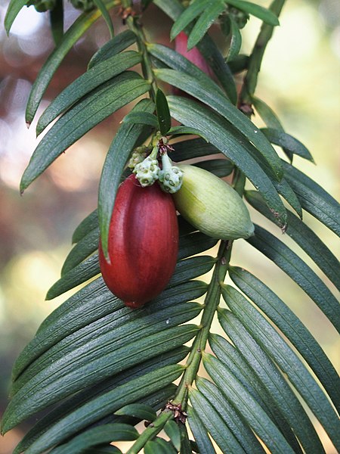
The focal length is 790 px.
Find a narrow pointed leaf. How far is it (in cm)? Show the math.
Pixel: (118, 167)
Edge pixels: (104, 253), (142, 99)
Size in the image = sqrt((142 - 104)^2 + (253 - 99)^2) = 159 px
Physical size: about 3.2 cm
Depth = focal length * physical size / size in the image = 790 * 3.2 / 159 = 15.9 cm
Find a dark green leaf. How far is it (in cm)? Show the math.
Pixel: (102, 405)
Edge pixels: (26, 451), (182, 366)
Size in the image = sqrt((182 - 26)^2 + (451 - 366)^2) = 178 px
Physical size: about 3.7 cm
Depth = focal length * physical size / size in the image = 790 * 3.7 / 178 = 16.4 cm
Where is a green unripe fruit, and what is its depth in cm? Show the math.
Pixel: (212, 205)
Edge pixels: (178, 166), (248, 237)
Size in the image = sqrt((248 - 178)^2 + (237 - 166)^2) = 100 px
Physical size: about 2.2 cm
Depth = focal length * physical size / size in the image = 790 * 2.2 / 100 = 17.4 cm
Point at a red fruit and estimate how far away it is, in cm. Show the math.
Pixel: (140, 243)
Edge pixels: (134, 306), (147, 187)
Size in the image = sqrt((147 - 134)^2 + (306 - 187)^2) = 120 px
Physical size: about 2.5 cm
Depth = focal length * physical size / size in the image = 790 * 2.5 / 120 = 16.5 cm
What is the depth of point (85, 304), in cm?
18.0
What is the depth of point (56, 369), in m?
0.173
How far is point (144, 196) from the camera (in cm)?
16.7
